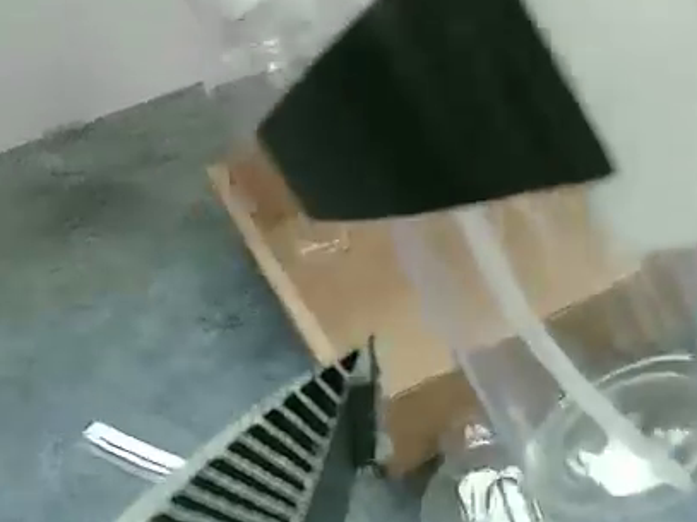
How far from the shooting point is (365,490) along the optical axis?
0.245 m

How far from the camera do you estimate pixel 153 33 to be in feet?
1.458

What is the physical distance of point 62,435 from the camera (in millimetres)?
293

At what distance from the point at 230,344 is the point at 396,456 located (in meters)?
0.092

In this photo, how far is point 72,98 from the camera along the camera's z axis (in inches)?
17.91

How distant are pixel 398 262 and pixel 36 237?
183mm

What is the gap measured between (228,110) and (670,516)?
0.305 metres

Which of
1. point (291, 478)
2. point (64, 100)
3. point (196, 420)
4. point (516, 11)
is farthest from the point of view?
point (64, 100)

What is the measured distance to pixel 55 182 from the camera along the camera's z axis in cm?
41.5

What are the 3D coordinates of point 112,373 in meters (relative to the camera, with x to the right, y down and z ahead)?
(-0.090, 0.043, 0.308)

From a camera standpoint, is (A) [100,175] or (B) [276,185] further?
(A) [100,175]

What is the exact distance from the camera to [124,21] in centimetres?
43.7

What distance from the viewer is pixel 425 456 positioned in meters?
0.243

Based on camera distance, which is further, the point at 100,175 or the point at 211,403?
the point at 100,175

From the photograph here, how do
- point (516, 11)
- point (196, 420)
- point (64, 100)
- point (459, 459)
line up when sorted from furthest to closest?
point (64, 100), point (196, 420), point (459, 459), point (516, 11)

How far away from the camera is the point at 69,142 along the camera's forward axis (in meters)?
0.441

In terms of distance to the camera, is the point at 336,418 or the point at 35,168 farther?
the point at 35,168

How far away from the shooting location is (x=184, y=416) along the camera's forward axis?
0.931 ft

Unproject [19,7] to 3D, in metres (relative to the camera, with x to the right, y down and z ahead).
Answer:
(-0.170, -0.132, 0.419)

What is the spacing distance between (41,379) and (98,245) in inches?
2.94

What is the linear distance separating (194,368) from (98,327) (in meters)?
0.055

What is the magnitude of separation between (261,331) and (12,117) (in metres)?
0.240

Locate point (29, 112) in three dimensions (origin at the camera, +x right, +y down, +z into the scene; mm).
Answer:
(-178, -84, 454)
